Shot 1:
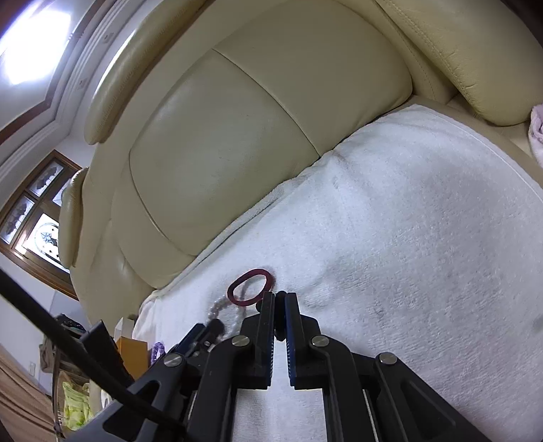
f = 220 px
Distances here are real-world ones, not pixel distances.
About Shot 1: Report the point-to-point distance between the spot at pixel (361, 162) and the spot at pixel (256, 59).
Approximately 0.200 m.

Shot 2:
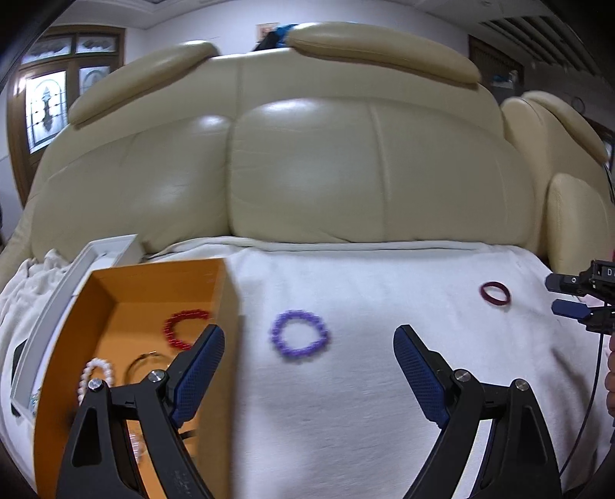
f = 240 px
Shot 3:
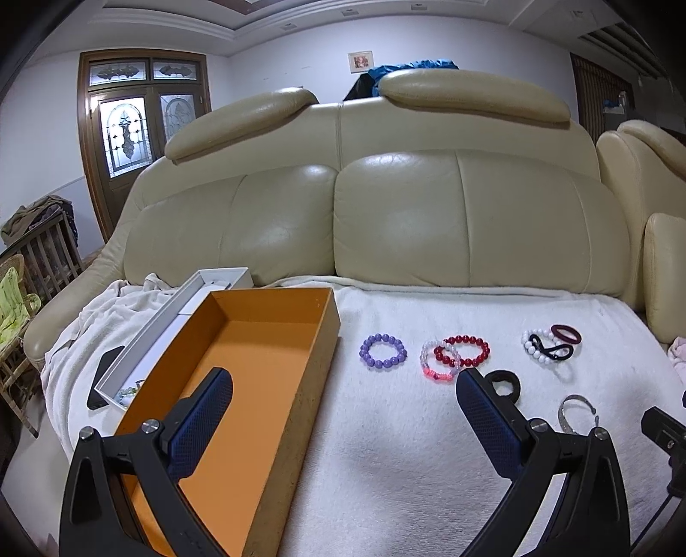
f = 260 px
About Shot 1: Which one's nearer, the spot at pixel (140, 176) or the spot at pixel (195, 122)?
The spot at pixel (195, 122).

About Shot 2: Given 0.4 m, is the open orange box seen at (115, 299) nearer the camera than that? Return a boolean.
True

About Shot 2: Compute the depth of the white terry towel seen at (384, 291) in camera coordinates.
Approximately 0.267 m.

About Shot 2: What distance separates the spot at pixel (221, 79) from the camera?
Approximately 0.388 m.

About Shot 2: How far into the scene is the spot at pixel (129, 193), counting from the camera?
Approximately 0.331 m.

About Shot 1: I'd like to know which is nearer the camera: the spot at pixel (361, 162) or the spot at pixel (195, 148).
The spot at pixel (361, 162).

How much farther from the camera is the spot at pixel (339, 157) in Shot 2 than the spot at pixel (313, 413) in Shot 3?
0.082 m.

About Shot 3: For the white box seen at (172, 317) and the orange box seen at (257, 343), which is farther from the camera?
The white box.

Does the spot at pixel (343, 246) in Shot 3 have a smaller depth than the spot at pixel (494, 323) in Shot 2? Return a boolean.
False

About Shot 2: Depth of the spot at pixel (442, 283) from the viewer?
Approximately 0.273 m.

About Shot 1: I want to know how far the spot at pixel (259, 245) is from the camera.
Approximately 0.263 m.

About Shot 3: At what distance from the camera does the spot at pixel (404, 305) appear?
Approximately 0.395 m.

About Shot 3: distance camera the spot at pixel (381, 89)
Approximately 0.505 m.

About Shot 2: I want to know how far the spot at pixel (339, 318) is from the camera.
Approximately 0.237 m.

